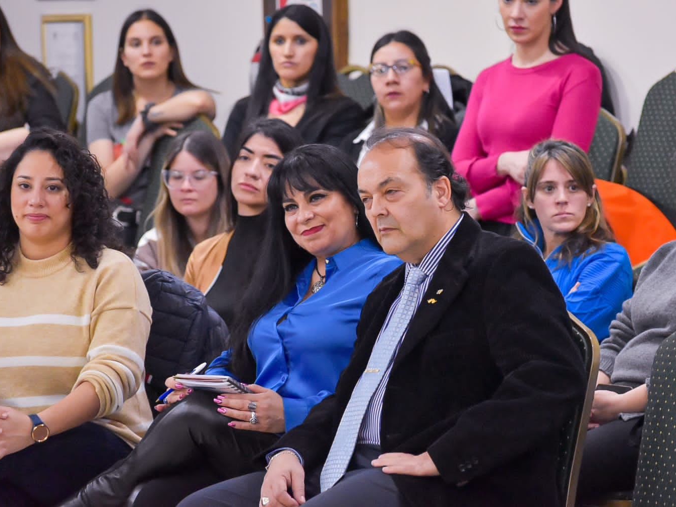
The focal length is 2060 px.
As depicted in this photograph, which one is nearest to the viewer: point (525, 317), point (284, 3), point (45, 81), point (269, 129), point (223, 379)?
point (525, 317)

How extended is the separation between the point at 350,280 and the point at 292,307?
0.81 feet

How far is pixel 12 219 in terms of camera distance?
5237mm

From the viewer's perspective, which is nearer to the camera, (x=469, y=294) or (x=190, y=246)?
(x=469, y=294)

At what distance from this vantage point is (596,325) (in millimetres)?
5677

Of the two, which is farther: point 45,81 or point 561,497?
point 45,81

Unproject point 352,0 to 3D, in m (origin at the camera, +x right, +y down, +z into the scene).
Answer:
(0.07, -1.31, 10.69)

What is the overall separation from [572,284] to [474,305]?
2.14 m

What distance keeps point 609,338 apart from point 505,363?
74.7 inches

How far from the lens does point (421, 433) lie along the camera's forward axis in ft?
11.9

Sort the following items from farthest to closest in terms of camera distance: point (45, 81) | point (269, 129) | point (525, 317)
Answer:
point (45, 81), point (269, 129), point (525, 317)

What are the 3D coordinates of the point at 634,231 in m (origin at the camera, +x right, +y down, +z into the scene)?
(0.93, -0.07, 6.48)

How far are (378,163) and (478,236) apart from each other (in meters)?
0.26

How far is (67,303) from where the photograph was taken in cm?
493

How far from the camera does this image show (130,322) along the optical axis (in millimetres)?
4898

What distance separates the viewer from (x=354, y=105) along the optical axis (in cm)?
799

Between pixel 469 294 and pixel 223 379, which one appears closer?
pixel 469 294

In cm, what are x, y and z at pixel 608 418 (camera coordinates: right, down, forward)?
(60, 36, 454)

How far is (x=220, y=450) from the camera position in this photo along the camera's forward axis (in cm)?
455

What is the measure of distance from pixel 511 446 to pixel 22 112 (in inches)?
202

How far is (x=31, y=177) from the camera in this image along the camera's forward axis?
5148 mm

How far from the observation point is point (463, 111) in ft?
26.7

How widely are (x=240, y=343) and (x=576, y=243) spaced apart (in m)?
1.36
